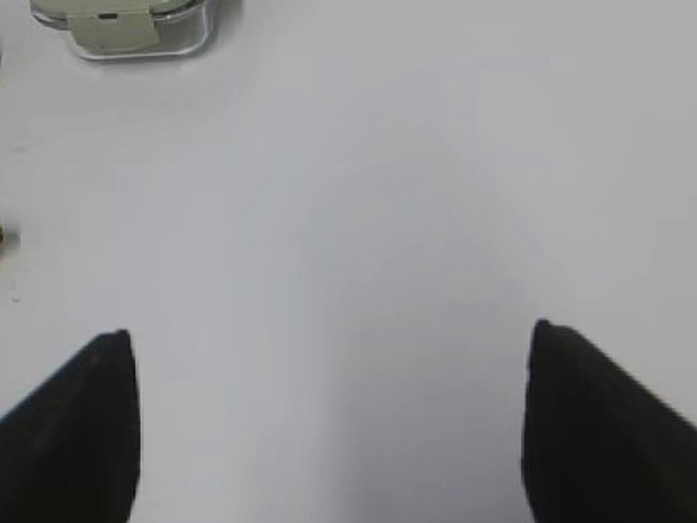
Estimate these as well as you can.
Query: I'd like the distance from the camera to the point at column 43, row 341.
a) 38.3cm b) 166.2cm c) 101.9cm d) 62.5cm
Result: a)
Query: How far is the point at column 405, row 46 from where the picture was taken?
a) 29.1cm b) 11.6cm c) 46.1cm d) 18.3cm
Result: c)
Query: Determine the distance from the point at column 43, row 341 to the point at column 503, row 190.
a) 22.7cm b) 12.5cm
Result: a)
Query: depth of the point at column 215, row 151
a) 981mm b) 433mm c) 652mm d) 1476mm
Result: b)
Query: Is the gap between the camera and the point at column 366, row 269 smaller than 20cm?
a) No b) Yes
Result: a)
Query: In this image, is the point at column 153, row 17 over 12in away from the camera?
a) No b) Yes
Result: b)
